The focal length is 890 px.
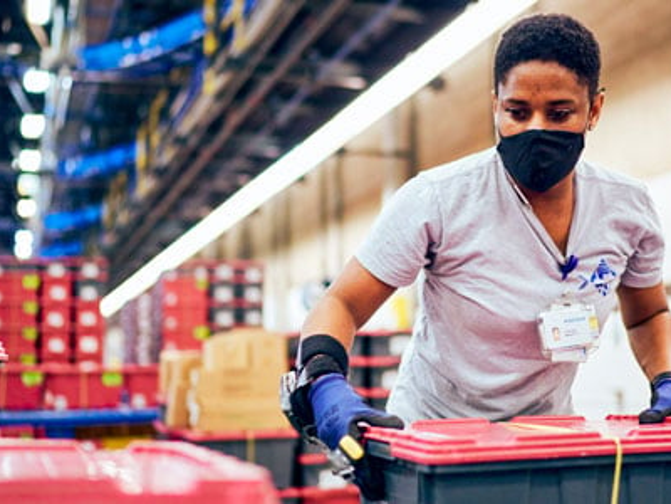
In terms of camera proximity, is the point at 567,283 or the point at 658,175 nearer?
the point at 567,283

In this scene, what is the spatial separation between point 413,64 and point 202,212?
9.15m

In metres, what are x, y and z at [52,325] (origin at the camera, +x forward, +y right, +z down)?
(8.70, -2.71, 0.70)

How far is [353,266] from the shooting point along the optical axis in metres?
1.94

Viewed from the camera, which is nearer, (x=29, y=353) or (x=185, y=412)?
(x=185, y=412)

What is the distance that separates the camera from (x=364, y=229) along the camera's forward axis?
9.94 meters

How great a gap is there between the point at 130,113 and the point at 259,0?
642 cm

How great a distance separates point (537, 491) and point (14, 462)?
0.75 metres

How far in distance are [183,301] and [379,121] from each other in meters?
2.96

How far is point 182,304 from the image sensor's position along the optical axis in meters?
10.00

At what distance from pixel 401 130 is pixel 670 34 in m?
4.11

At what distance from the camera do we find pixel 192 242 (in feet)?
39.9

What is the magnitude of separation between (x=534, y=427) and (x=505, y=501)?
0.91 ft

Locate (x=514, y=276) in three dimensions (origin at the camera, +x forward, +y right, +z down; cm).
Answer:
(190, 38, 5)

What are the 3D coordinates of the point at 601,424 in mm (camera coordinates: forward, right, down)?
(1746, 528, 341)

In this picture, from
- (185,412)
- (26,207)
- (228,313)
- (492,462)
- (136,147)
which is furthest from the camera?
(26,207)

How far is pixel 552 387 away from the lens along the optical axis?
6.57 ft

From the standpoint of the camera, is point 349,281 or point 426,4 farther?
point 426,4

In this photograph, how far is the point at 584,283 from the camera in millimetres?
1937

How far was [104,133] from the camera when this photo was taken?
13.0 meters

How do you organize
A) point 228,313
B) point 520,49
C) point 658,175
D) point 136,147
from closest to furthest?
point 520,49 < point 658,175 < point 228,313 < point 136,147

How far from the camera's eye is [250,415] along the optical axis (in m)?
6.14

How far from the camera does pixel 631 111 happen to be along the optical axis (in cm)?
548
